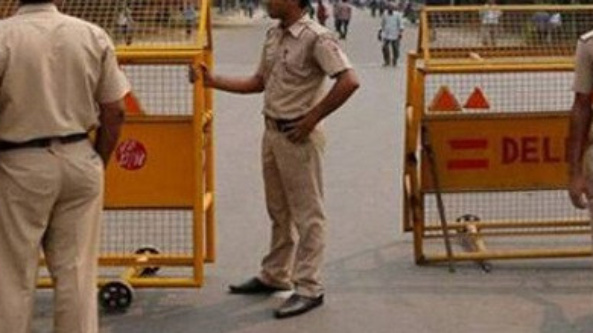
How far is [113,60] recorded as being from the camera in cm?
417

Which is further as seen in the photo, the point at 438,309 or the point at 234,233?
the point at 234,233

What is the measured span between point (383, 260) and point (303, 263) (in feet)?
4.05

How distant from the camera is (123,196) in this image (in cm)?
567

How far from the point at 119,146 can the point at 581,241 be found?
340 cm

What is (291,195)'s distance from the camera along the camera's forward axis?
556cm

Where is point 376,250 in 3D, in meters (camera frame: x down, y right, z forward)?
(0.56, 0.53, 6.93)

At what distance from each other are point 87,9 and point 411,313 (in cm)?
255

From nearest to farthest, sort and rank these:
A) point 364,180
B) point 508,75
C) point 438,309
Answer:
point 438,309, point 508,75, point 364,180

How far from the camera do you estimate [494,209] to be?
7838mm

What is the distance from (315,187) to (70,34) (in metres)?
1.93

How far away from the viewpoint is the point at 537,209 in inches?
315

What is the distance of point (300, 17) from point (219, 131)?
7.01 m

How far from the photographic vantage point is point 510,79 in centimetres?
697

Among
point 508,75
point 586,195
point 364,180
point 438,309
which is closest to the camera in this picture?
point 586,195

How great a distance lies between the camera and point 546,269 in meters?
6.47

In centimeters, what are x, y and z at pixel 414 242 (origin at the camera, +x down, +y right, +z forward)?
(49, 76, 666)

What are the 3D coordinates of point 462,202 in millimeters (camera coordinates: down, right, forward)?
(280, 1276, 7954)

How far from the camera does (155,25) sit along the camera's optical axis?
594cm

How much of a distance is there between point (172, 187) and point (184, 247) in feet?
3.78

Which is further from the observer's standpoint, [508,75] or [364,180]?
[364,180]

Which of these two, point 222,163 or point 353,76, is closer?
point 353,76

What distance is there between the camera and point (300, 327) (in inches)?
208
